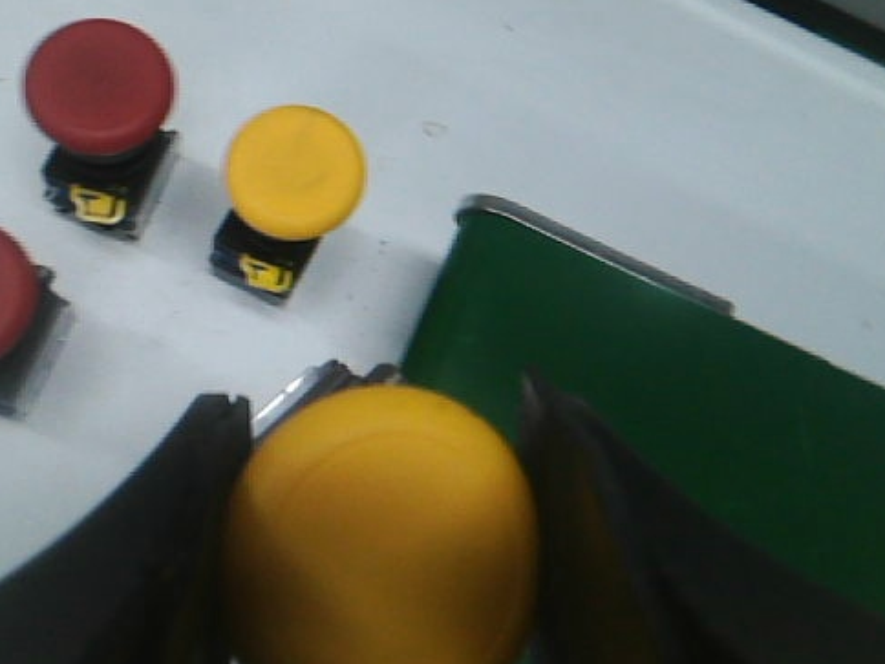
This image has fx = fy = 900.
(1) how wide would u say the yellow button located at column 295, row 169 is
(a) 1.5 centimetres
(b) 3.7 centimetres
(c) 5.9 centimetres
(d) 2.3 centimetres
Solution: b
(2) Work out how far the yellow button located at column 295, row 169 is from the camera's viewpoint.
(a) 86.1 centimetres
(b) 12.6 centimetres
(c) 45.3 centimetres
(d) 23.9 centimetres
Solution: d
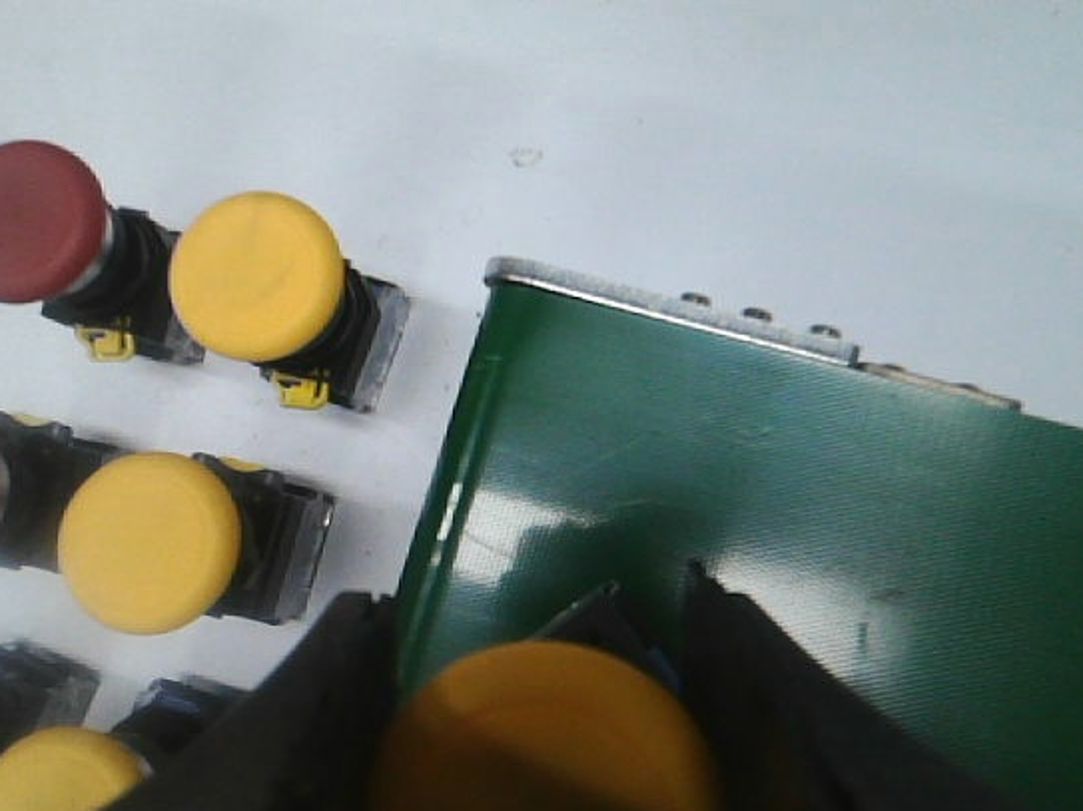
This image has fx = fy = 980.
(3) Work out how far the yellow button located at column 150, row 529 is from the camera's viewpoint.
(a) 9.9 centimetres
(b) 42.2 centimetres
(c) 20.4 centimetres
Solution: c
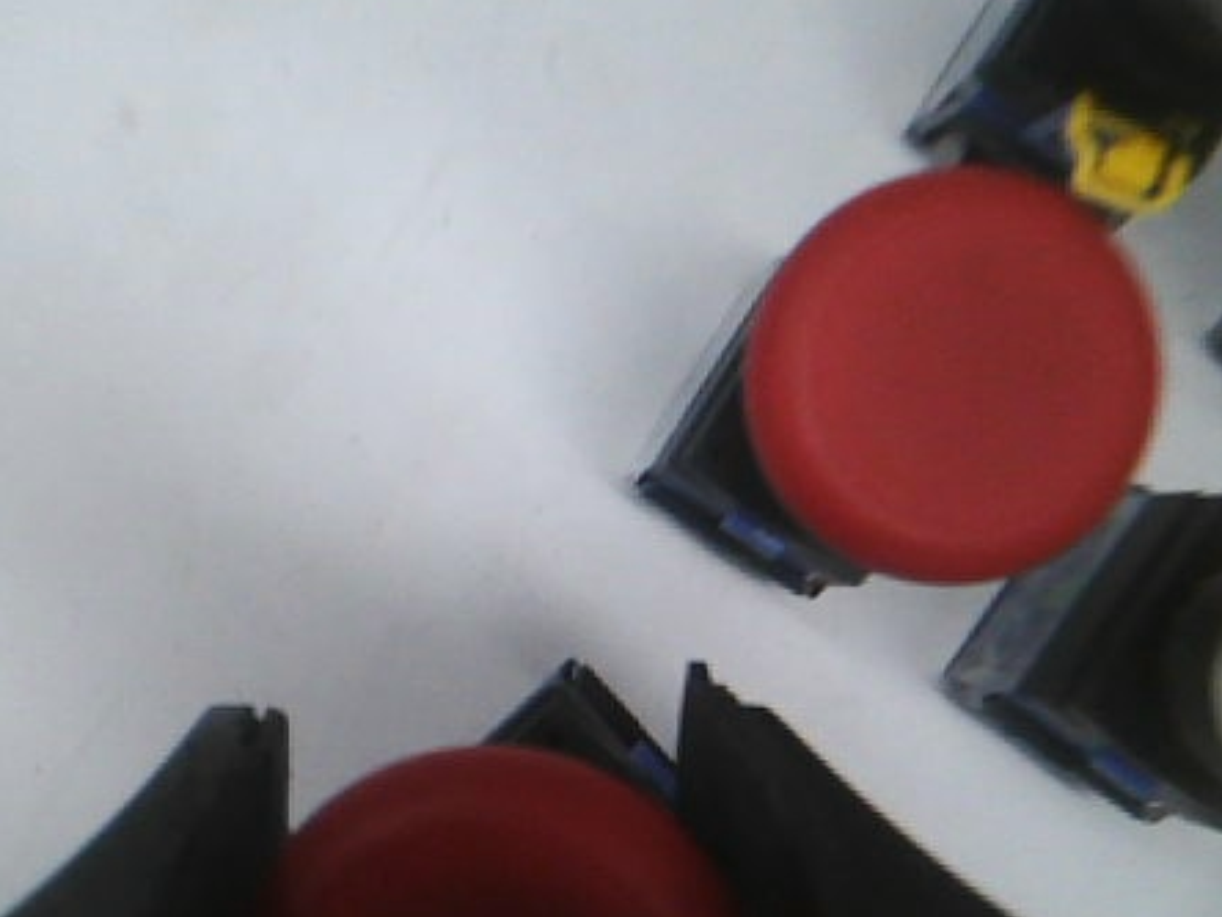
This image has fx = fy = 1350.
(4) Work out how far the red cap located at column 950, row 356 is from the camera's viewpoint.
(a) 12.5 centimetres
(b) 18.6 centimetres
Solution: a
